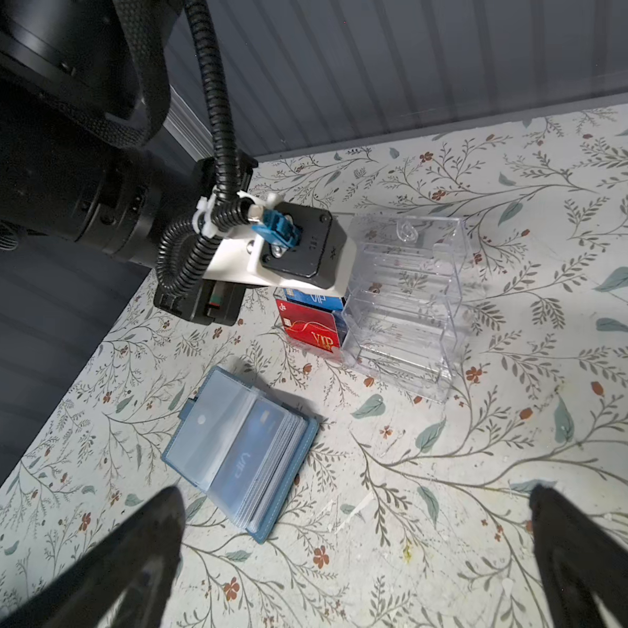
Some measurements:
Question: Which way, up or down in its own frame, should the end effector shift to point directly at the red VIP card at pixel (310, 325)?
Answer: For pointing at the red VIP card at pixel (310, 325), the required vertical shift in the gripper's frame is down.

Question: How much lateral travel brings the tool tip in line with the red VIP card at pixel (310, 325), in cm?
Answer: For the red VIP card at pixel (310, 325): 4.7cm to the left.

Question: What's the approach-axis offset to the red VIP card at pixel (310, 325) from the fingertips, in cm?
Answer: Approx. 25.4cm.

